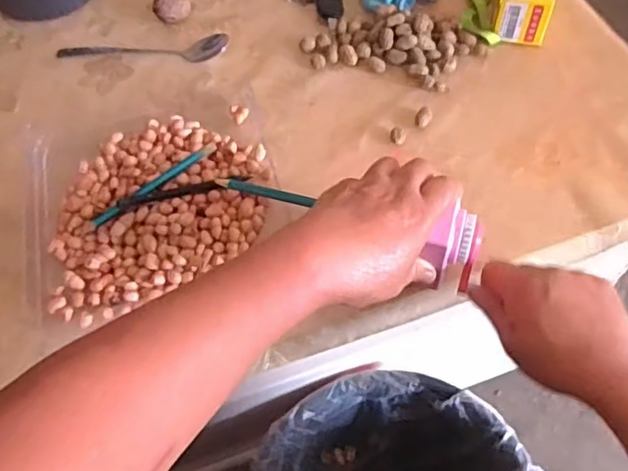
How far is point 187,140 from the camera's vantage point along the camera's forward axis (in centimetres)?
51.5

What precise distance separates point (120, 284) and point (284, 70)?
25.7 centimetres

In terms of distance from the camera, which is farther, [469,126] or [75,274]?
[469,126]

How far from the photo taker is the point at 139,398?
27.7 centimetres

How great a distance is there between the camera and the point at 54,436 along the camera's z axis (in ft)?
0.840

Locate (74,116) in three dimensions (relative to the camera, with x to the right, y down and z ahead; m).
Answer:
(-0.221, -0.111, 0.550)

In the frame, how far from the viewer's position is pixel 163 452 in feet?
0.951

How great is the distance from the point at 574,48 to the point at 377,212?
33.8 centimetres

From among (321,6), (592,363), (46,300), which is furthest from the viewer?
(321,6)

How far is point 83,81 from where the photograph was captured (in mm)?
580

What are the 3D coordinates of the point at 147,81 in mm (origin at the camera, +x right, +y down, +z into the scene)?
(-162, -151, 575)

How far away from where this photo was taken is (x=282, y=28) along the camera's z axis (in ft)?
1.975

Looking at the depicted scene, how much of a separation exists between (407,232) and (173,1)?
394 millimetres

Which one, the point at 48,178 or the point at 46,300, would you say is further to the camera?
the point at 48,178

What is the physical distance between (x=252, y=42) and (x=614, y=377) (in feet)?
1.464

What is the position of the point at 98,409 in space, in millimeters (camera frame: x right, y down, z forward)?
(-95, 76, 267)

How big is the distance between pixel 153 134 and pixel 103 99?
8.4cm

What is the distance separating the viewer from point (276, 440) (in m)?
0.552

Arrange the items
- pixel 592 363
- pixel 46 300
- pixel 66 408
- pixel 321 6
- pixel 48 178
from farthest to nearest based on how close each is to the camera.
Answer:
pixel 321 6 > pixel 48 178 > pixel 46 300 > pixel 592 363 > pixel 66 408

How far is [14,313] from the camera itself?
17.62 inches

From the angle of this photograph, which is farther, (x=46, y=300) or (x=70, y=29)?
(x=70, y=29)

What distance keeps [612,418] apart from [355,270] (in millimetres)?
170

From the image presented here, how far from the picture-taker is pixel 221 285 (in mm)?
312
